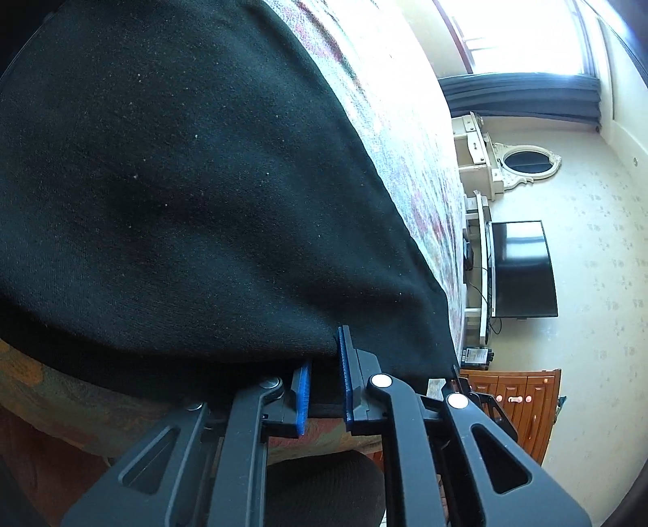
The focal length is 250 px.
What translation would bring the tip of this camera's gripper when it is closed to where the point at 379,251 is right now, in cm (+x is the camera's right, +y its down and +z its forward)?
(3.9, -4.9, 3.9)

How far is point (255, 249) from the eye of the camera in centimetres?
9.4

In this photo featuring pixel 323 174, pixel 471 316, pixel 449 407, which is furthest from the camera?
pixel 471 316

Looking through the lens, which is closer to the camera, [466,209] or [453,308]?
[453,308]

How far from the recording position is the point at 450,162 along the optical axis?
715mm

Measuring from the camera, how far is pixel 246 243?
0.09 m

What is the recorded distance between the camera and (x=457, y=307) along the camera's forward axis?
1.834 ft

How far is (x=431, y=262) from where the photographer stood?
1.128 ft

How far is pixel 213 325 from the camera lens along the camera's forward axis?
0.242 feet

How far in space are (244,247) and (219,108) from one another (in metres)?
0.06

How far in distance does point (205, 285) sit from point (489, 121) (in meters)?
3.44

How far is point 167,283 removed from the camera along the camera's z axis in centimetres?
6.7

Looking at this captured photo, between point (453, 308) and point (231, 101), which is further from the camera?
point (453, 308)

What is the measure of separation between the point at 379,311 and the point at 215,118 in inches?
5.70

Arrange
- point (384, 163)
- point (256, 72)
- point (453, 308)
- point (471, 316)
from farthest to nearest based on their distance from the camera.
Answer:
1. point (471, 316)
2. point (453, 308)
3. point (384, 163)
4. point (256, 72)

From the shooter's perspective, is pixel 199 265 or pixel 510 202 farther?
pixel 510 202

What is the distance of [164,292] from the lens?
66 mm

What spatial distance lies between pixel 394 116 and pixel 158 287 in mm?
323

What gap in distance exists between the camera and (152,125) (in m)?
0.06

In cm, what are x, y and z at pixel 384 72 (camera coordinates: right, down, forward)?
(8.7, -28.7, 26.6)

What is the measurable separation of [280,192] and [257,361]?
0.07 m

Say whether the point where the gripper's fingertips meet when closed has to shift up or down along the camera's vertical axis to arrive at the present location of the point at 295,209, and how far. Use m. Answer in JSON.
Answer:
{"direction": "up", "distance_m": 0.062}

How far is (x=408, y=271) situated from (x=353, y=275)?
8.5cm

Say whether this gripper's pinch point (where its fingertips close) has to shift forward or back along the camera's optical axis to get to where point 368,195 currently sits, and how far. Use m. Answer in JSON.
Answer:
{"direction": "forward", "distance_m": 0.029}

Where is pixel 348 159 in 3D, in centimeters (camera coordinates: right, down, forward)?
(1.6, -7.0, 14.5)

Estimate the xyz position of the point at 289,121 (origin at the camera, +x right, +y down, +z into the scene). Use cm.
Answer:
(-1.7, -7.3, 10.5)

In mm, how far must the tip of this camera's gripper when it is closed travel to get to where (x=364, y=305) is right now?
34
